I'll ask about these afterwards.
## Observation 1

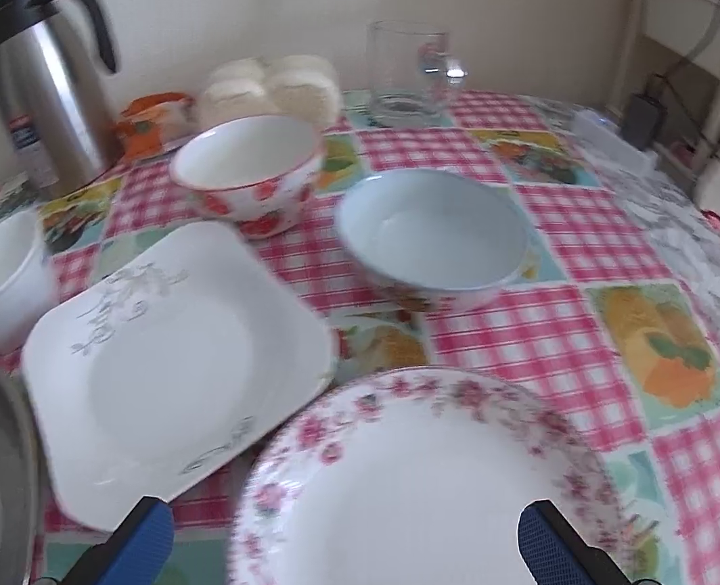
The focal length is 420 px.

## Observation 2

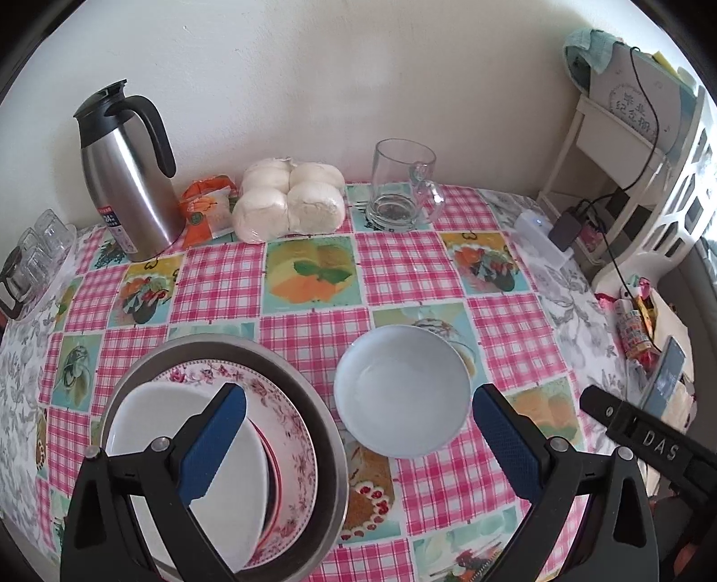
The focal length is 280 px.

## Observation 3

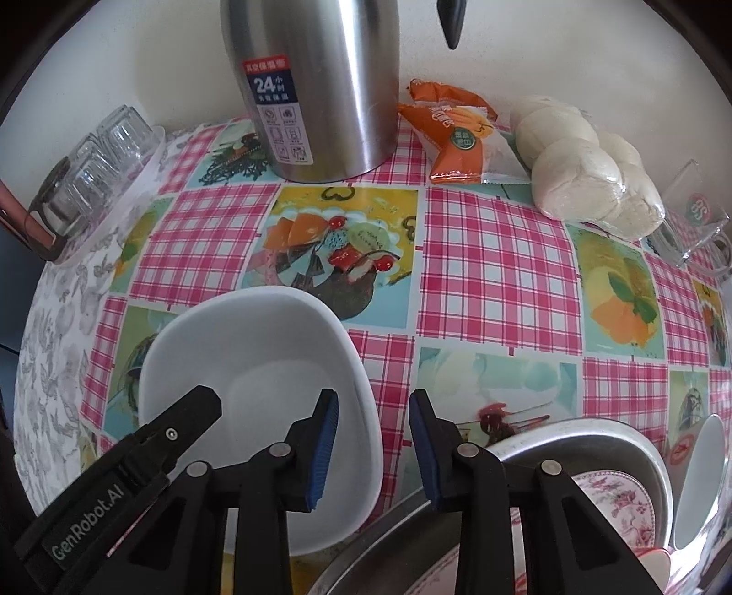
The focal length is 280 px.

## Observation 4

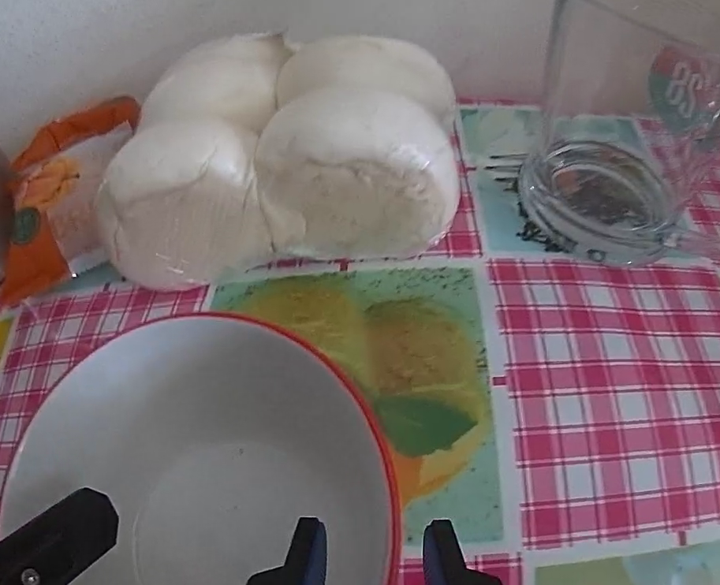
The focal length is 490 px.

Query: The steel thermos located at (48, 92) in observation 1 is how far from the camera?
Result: 31.1 centimetres or so.
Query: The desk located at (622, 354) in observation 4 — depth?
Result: The desk located at (622, 354) in observation 4 sits about 17.3 centimetres away.
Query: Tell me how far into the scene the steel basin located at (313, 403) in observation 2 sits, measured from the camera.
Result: Somewhere near 19.8 centimetres.
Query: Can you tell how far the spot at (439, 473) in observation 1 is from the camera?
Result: The camera is 18.7 centimetres from the spot at (439, 473) in observation 1.
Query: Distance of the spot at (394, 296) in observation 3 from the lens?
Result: Approximately 17.4 centimetres.
